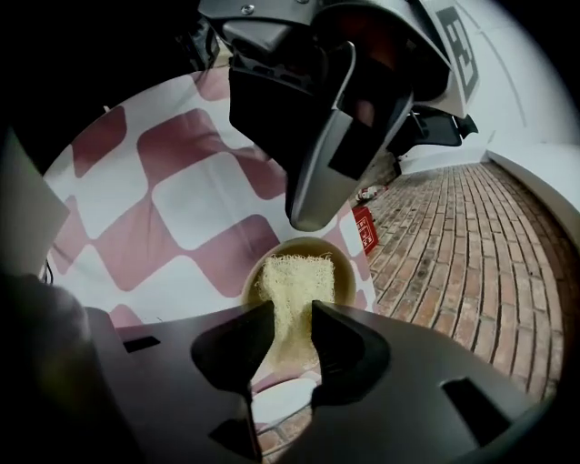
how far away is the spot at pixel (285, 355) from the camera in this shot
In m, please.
0.088 m
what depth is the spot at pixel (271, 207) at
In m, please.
0.154 m
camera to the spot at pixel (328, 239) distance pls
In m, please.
0.192 m
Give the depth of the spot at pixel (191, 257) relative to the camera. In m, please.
0.120 m
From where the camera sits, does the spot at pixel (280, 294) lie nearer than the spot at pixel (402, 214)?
yes
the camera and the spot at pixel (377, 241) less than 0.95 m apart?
yes
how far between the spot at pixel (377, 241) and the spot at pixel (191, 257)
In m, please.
0.735 m
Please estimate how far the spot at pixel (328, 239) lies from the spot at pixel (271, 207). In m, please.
0.093 m
